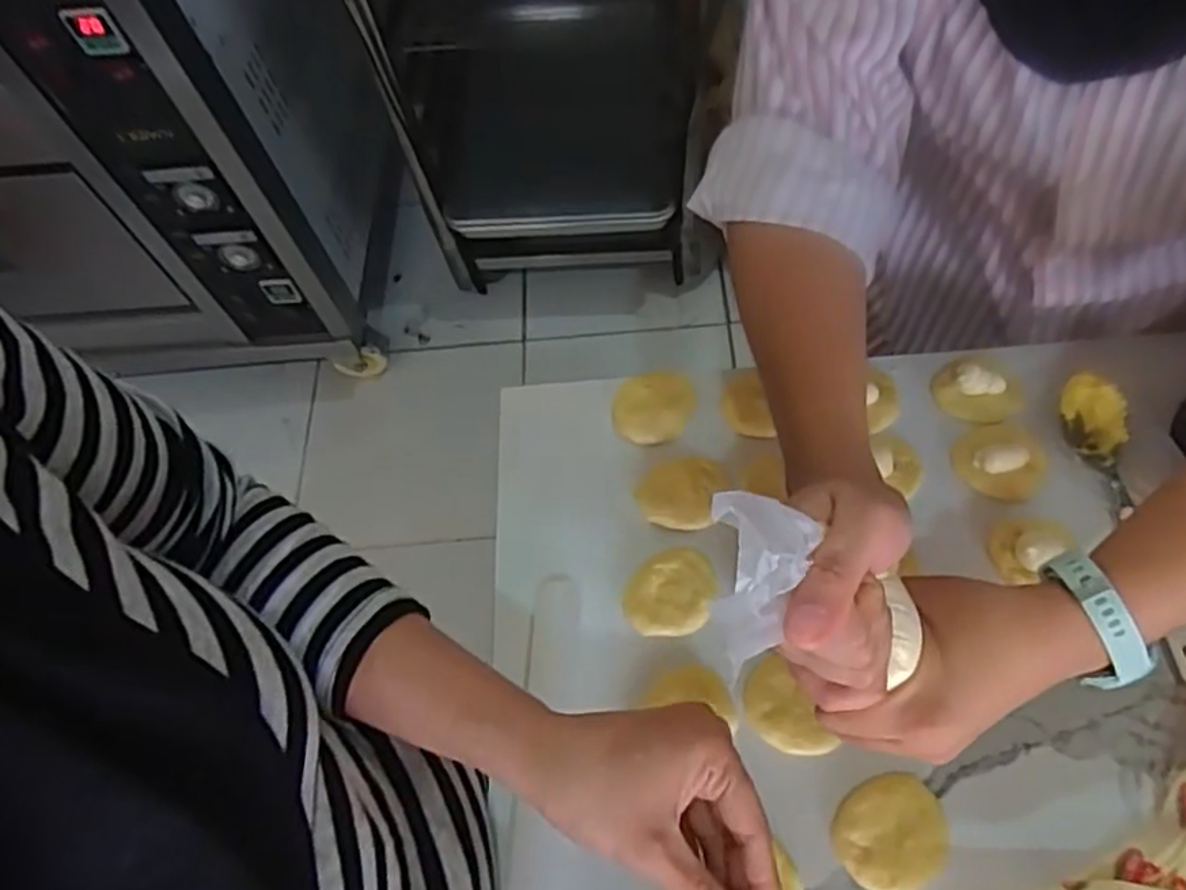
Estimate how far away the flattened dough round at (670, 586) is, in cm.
47.2
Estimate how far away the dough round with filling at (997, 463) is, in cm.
49.6
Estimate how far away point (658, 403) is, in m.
0.529
